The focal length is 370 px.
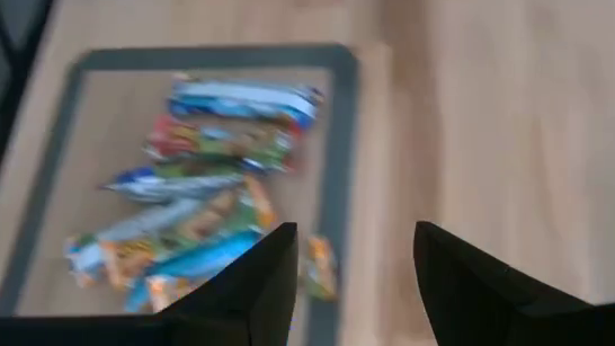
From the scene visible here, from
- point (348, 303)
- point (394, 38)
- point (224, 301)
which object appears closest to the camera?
point (224, 301)

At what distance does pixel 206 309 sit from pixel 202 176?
22.6 cm

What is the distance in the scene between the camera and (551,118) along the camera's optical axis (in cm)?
26.2

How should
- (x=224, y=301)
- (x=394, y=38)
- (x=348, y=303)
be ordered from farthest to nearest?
1. (x=394, y=38)
2. (x=348, y=303)
3. (x=224, y=301)

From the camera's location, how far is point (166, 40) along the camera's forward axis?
0.361 meters

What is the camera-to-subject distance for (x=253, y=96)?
0.953ft

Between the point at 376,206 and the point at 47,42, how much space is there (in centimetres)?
38.6

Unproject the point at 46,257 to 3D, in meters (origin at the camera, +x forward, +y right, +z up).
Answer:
(0.316, -0.223, -0.072)

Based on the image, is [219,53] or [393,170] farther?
[219,53]

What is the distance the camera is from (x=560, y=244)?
23.7cm

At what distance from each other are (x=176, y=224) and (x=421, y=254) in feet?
0.682

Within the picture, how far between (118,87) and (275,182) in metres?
0.190

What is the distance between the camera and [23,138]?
36.2 cm

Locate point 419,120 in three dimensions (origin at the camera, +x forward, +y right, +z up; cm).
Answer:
(28.4, 8.8, 4.1)

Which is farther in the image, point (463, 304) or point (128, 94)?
point (128, 94)

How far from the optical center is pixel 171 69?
349 mm

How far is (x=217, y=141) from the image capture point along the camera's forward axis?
0.285 metres

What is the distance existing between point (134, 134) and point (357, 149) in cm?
20.3

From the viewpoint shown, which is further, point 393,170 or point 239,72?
point 239,72

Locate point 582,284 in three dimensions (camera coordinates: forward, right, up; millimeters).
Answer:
(228, 178, -72)

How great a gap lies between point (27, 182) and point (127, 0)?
207 mm

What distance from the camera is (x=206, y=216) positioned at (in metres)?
0.259

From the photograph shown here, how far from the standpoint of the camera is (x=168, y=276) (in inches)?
10.21
